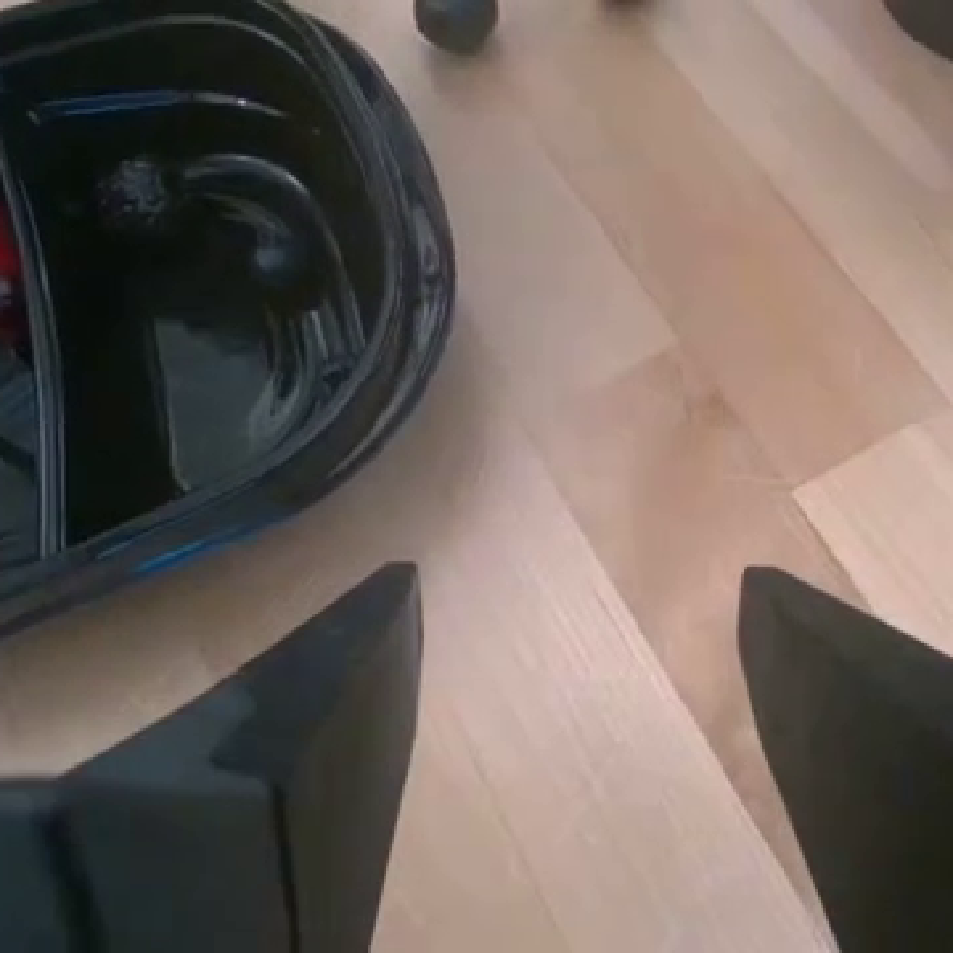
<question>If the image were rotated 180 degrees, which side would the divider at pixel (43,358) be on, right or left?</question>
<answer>right</answer>
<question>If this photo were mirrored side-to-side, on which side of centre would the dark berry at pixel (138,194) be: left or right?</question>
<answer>right</answer>
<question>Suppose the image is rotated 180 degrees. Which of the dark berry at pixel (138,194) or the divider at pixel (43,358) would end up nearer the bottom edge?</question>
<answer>the dark berry</answer>
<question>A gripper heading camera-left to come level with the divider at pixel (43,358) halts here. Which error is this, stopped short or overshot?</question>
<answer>stopped short</answer>
